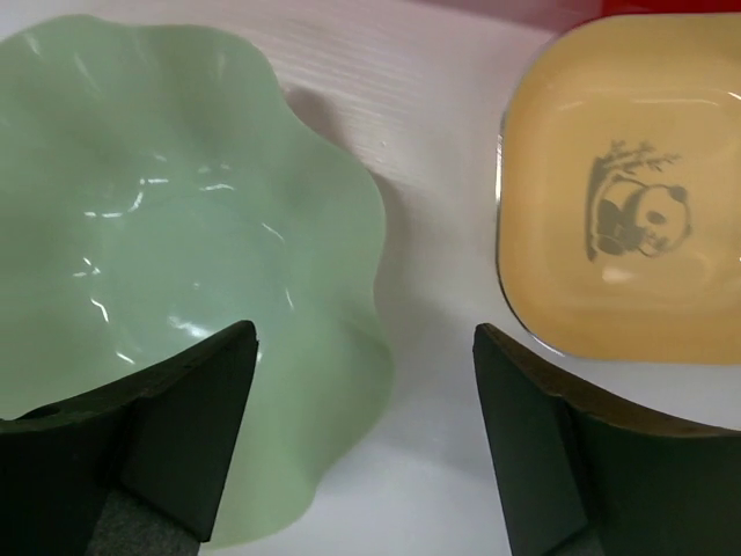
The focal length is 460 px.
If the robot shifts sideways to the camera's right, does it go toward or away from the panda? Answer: Toward.
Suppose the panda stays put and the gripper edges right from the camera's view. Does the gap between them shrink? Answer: Yes.
